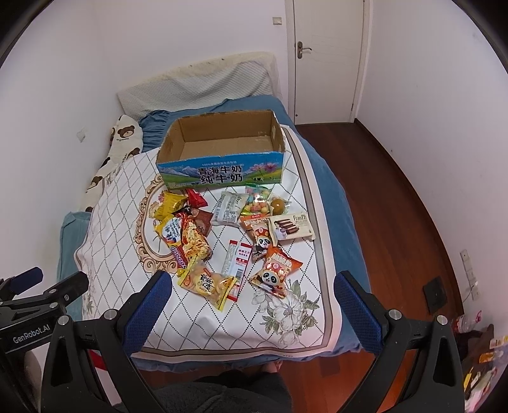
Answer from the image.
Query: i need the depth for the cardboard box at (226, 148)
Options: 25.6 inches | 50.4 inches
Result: 25.6 inches
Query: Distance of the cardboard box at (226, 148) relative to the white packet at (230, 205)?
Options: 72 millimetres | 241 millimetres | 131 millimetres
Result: 241 millimetres
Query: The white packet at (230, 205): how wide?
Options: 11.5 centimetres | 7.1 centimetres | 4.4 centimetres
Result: 7.1 centimetres
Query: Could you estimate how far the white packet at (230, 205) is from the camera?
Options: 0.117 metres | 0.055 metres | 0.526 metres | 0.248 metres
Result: 0.526 metres
